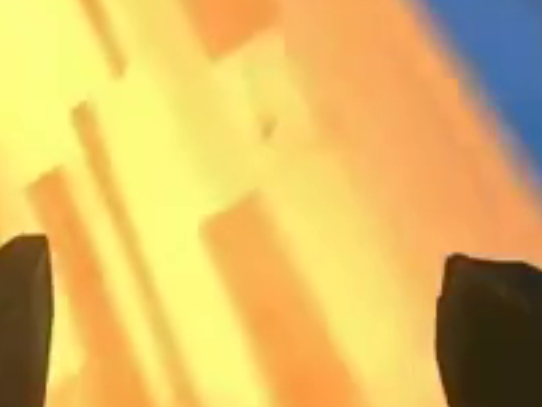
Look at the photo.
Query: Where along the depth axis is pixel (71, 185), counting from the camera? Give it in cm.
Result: Roughly 48.7cm.
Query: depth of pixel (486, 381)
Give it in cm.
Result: Roughly 9.5cm.
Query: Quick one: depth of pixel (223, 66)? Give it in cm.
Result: Roughly 46.2cm.
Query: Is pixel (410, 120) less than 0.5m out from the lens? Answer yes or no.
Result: Yes.
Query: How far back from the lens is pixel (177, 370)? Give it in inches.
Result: Roughly 17.6in.
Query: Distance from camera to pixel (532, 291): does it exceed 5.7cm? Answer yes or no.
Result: Yes.
